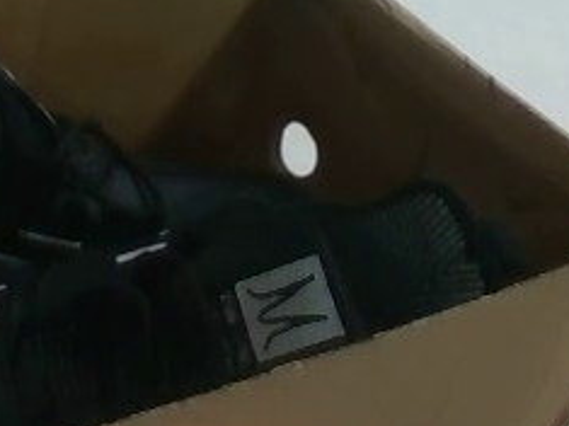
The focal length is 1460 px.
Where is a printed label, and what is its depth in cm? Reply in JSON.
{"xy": [286, 303], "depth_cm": 43.5}
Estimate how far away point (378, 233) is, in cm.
49.4
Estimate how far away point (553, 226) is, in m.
0.544
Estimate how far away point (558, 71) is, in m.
0.870
